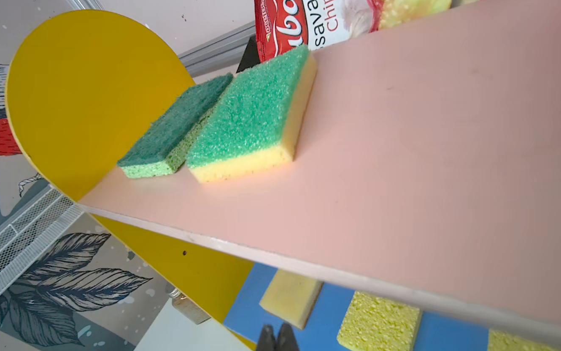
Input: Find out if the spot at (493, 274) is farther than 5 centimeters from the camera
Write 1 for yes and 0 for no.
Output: 1
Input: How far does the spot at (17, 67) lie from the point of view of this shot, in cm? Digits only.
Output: 24.9
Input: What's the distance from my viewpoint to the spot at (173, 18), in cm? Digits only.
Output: 55.9
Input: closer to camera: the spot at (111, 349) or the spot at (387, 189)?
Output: spot at (387, 189)
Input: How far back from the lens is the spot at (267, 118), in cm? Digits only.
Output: 17.2
